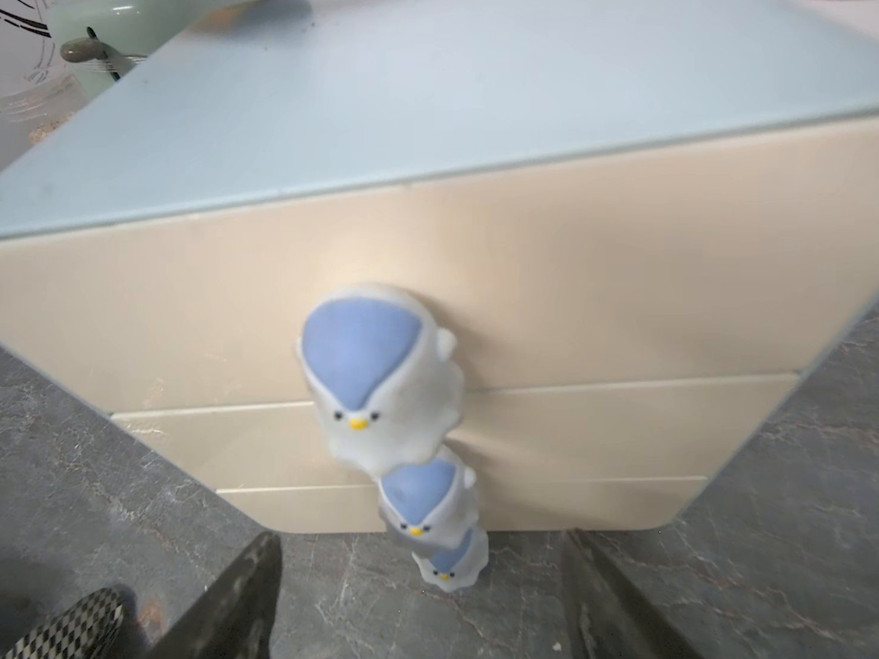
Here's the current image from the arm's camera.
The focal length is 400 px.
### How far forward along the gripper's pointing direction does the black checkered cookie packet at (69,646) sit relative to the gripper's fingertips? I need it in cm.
2.6cm.

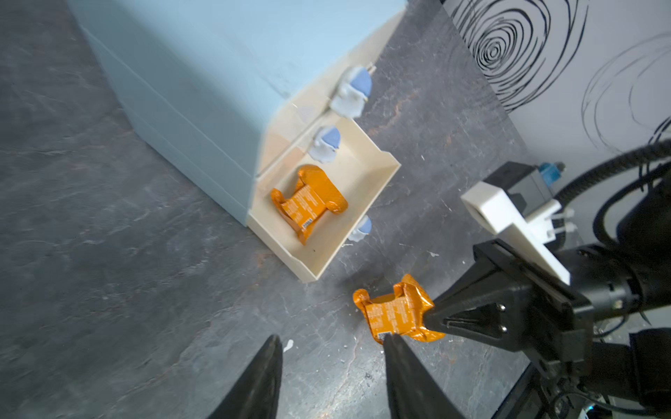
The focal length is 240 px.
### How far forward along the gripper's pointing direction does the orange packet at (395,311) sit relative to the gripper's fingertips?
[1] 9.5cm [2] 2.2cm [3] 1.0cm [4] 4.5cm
1

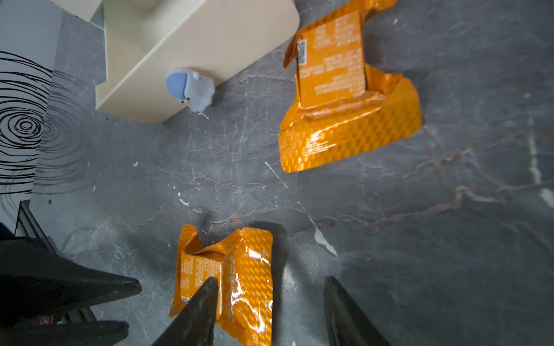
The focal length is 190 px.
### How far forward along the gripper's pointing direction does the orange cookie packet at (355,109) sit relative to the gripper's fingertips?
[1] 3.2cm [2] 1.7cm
1

